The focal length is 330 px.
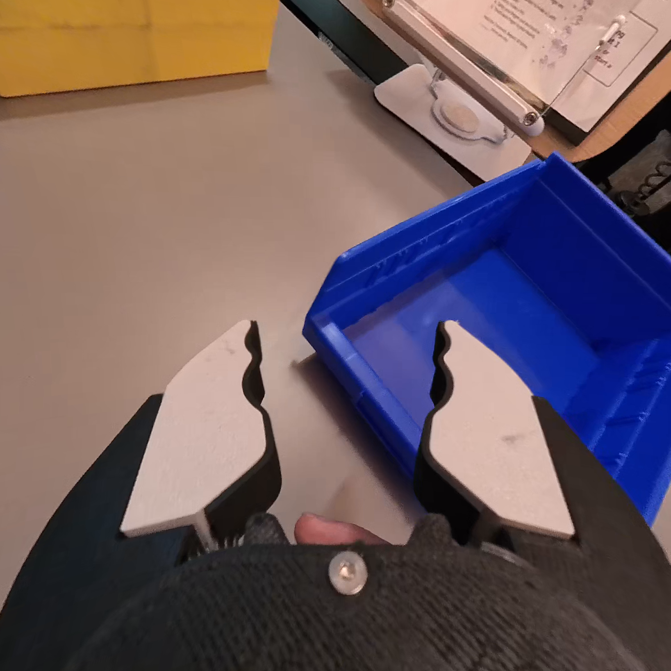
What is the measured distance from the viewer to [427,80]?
50.8 cm

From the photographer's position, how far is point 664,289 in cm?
29.2

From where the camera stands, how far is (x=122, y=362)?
23.1cm

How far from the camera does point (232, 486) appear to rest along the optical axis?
0.066 m

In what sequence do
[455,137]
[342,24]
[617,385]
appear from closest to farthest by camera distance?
[617,385], [455,137], [342,24]

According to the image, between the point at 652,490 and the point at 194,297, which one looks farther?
the point at 194,297

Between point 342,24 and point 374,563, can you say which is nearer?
point 374,563

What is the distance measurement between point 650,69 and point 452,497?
43.2cm

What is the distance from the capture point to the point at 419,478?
75 millimetres

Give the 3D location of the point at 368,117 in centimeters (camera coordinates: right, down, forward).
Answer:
(4.4, -28.3, 43.5)

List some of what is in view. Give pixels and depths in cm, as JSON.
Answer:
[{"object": "empty blue bin", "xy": [422, 239], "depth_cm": 24.3}, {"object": "grey table", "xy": [124, 247], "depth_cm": 26.8}, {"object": "yellow bin", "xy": [124, 26], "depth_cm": 29.9}, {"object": "tilted document stand", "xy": [508, 34], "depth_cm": 31.9}]

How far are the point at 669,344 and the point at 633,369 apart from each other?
0.040m

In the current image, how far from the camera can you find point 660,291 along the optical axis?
11.61 inches

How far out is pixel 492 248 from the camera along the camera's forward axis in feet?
1.262

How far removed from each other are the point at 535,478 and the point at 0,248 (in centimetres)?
34.1

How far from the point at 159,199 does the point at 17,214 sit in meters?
0.097

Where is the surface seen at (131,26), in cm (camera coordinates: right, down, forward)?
(-17.7, -26.9, 30.2)

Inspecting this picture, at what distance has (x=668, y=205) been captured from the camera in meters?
1.421
